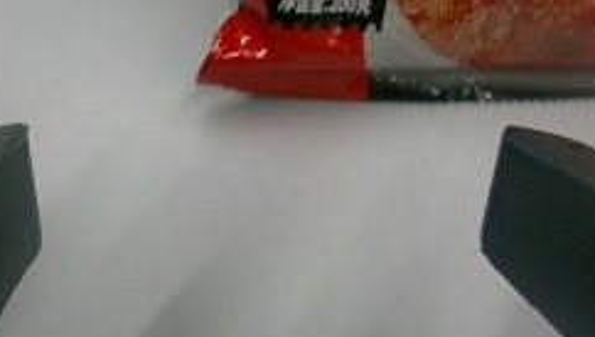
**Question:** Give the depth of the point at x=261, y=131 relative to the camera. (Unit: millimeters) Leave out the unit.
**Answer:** 159

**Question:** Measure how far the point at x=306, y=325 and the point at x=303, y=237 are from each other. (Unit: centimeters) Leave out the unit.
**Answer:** 2.4

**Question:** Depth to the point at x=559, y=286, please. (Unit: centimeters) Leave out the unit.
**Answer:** 7.7

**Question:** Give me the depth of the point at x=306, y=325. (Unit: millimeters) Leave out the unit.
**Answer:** 124

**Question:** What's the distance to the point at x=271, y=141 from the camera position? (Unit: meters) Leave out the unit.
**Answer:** 0.157

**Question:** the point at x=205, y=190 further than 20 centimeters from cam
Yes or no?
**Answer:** No

